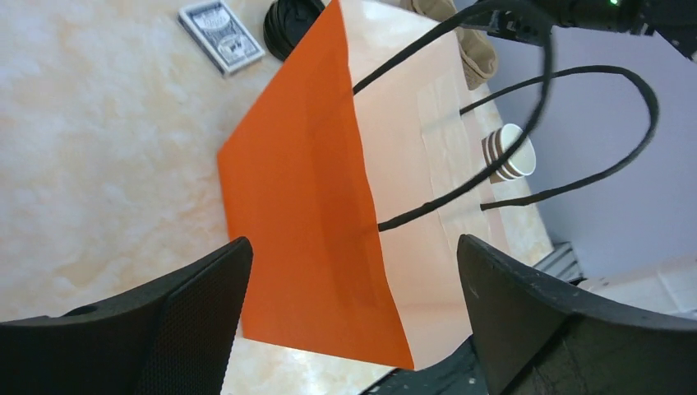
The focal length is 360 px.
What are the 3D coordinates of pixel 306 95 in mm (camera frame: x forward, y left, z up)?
(232, 31, 67)

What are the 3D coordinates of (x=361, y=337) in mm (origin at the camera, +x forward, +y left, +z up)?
(196, -4, -77)

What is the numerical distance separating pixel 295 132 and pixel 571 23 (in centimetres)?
37.2

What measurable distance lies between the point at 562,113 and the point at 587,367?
0.819 m

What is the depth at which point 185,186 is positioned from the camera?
388 mm

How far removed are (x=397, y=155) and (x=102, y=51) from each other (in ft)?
1.123

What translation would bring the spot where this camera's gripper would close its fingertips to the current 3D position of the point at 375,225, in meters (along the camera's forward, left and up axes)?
(0.028, -0.010, 0.005)

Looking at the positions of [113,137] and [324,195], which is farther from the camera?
[113,137]

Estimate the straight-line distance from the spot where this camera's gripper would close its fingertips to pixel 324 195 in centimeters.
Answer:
7.3

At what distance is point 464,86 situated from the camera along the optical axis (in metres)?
0.264

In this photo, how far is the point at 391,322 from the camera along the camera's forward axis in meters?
0.173

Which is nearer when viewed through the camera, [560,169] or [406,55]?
[406,55]

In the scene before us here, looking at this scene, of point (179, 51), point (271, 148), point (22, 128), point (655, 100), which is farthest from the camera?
point (655, 100)

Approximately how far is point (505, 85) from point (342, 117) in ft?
2.473

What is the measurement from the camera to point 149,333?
2.91 inches

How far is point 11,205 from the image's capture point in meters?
0.305

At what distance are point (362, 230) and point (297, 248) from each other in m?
0.082

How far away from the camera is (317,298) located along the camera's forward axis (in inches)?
9.16

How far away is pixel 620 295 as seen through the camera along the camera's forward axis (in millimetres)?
447

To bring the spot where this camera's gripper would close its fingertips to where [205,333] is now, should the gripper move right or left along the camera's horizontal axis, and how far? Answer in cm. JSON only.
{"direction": "left", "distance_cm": 4.3}

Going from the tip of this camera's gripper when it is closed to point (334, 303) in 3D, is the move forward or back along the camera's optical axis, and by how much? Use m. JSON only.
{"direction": "forward", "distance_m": 0.067}

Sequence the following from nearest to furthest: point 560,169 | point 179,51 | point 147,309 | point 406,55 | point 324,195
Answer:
point 147,309, point 406,55, point 324,195, point 179,51, point 560,169

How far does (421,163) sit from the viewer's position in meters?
0.281

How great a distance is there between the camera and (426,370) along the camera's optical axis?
496 mm

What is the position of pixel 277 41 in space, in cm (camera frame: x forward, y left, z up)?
(46.9, 10.2, 20.7)

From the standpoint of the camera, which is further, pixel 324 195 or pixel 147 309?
pixel 324 195
